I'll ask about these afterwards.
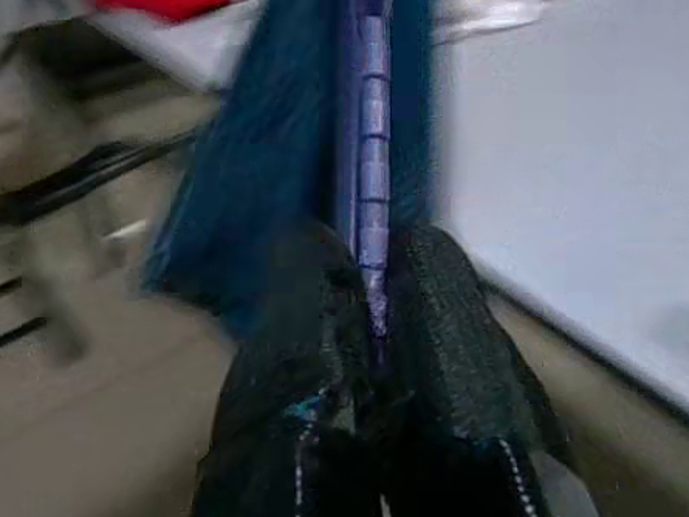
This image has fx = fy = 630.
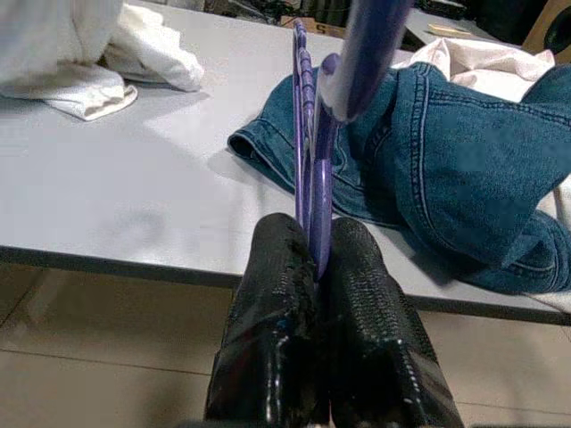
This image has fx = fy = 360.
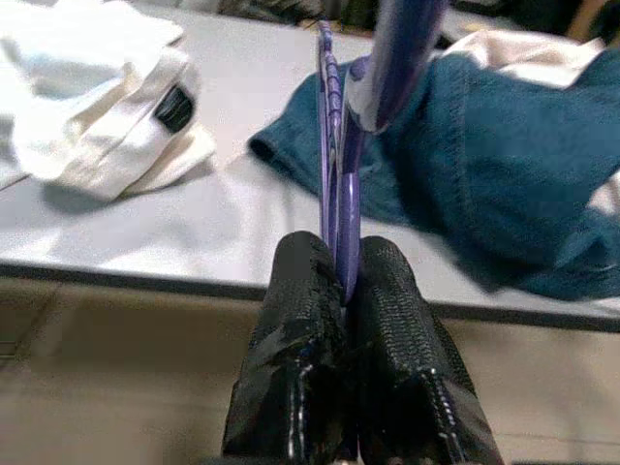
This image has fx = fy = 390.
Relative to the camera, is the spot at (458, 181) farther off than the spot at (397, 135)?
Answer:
No
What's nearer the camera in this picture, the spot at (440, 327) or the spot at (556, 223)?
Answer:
The spot at (440, 327)
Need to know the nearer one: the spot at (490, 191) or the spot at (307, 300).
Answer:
The spot at (307, 300)
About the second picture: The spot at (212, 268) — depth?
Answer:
23.4cm
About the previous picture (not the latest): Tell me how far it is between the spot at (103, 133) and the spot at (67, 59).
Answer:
10.2cm
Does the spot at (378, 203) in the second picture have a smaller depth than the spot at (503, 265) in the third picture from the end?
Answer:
Yes
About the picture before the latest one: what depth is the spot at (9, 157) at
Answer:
28.1cm
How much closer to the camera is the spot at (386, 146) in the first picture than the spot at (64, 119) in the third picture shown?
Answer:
12.6cm
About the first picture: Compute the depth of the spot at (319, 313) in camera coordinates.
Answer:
6.7cm
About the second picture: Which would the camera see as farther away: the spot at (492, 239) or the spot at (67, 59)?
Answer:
The spot at (67, 59)
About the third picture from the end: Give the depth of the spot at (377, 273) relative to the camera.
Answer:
8.2cm
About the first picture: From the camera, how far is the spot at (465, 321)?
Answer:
6.8cm
